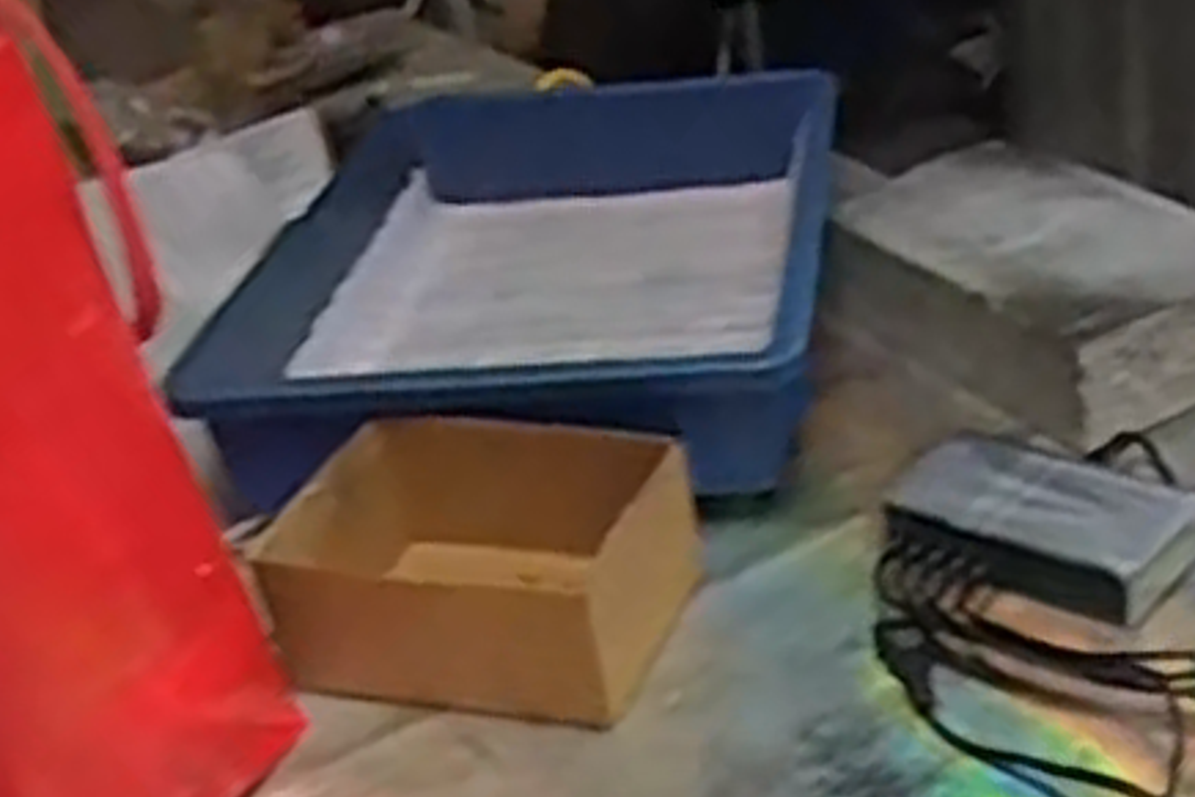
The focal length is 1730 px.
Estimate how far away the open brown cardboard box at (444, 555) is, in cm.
74.2
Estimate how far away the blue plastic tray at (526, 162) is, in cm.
95.1
